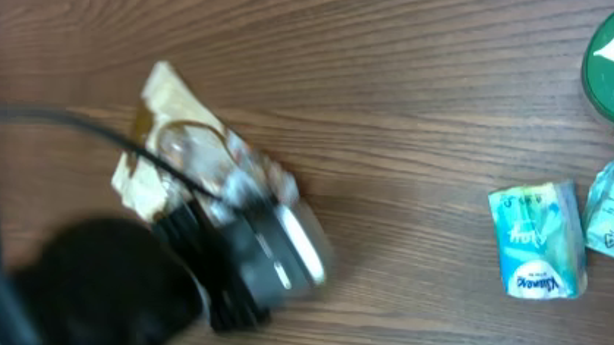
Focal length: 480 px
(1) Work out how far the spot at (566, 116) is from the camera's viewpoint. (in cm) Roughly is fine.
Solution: The distance between the lens and the spot at (566, 116) is 32 centimeters.
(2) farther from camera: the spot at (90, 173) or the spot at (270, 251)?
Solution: In terms of distance to the camera, between the spot at (90, 173) and the spot at (270, 251) the larger belongs to the spot at (90, 173).
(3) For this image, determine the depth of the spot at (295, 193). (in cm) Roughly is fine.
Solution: The spot at (295, 193) appears at a camera distance of 43 centimeters.
